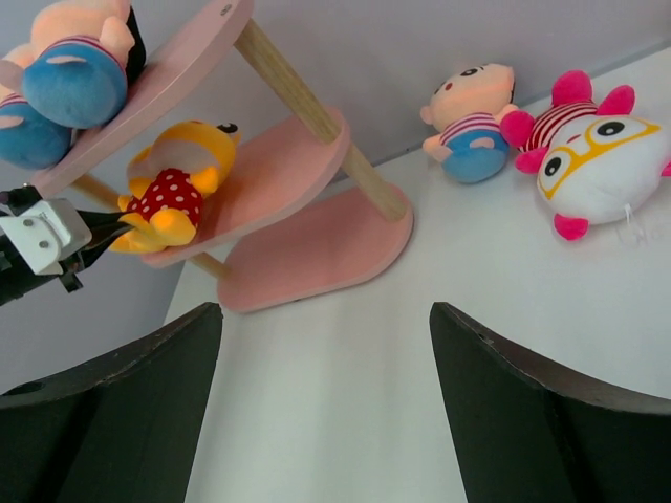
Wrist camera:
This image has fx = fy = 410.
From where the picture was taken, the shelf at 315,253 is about 651 mm away.
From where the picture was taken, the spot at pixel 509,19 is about 531 mm away.
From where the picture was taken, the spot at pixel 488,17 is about 531 mm away.
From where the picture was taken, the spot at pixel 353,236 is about 617 mm away.
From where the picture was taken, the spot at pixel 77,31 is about 400 mm away.
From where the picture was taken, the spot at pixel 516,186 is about 523 mm away.
